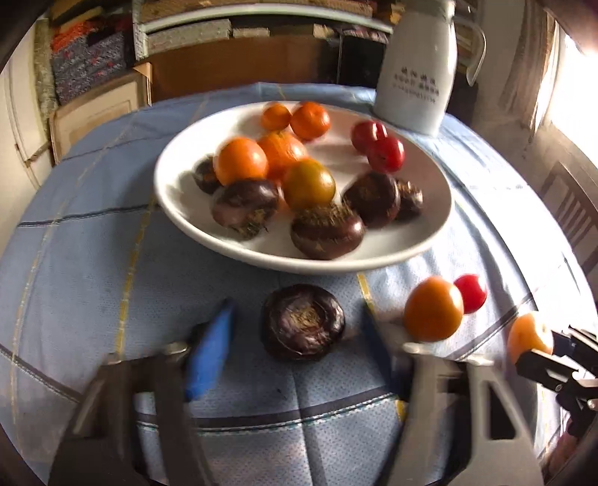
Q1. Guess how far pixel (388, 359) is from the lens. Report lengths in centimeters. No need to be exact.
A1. It's about 7 centimeters away.

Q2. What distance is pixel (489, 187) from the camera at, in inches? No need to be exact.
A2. The depth is 10 inches.

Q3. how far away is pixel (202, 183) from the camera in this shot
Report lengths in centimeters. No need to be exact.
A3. Pixel (202, 183) sits about 16 centimeters away.

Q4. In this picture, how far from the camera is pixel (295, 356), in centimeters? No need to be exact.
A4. It's roughly 9 centimeters from the lens.

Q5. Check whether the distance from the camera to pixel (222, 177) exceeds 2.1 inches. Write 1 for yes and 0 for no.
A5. 1

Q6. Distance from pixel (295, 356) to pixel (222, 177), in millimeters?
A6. Best guess: 111 millimeters.

